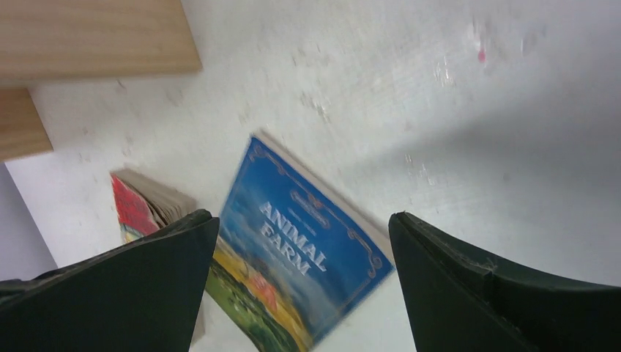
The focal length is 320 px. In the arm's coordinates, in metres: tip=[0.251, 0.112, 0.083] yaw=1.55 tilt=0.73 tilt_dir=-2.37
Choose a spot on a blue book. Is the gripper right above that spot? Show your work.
Blue book: at (302, 260)
Where the gripper would land: (369, 163)
Offset right in the image ≈ -0.049 m
Offset up in the image ≈ -0.094 m
Image right, in the arm's axes = (cos(yaw), sin(yaw)) = (cos(1.55), sin(1.55)) = (0.021, 1.000)
Image up, in the arm's axes = (-sin(yaw), cos(yaw)) = (-1.000, 0.021)
Move = offset right × image right + offset up × image up = -0.049 × (0.021, 1.000) + (-0.094) × (-1.000, 0.021) = (0.093, -0.051) m
Target = tip + move = (0.251, 0.112) + (0.093, -0.051) = (0.344, 0.061) m
Length of the move = √(0.093² + (-0.051)²) = 0.106 m
Lined up (within 0.02 m)? 0.106 ≥ 0.02, so no
